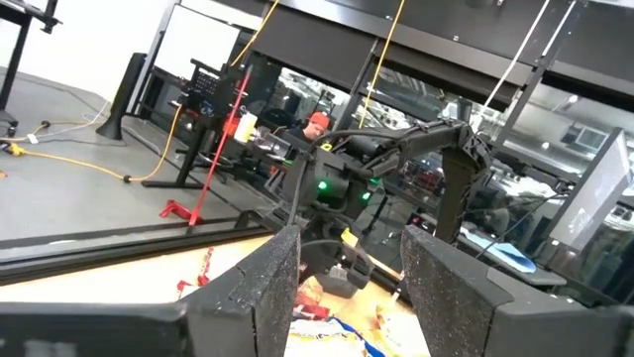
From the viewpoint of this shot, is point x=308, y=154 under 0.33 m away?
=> no
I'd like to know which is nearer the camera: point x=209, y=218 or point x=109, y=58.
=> point x=209, y=218
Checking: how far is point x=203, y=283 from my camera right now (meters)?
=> 0.47 m
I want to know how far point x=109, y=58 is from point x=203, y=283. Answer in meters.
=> 4.27 m
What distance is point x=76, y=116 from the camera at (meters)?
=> 3.25 m
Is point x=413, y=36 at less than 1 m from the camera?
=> no
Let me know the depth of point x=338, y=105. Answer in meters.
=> 3.49 m
